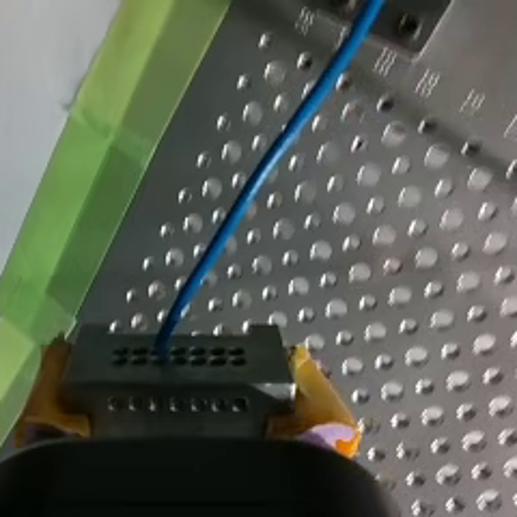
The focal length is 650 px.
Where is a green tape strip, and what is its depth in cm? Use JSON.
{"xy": [160, 31], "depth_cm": 31.1}
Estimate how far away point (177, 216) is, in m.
0.32
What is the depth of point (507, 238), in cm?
27.2
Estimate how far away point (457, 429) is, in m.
0.29
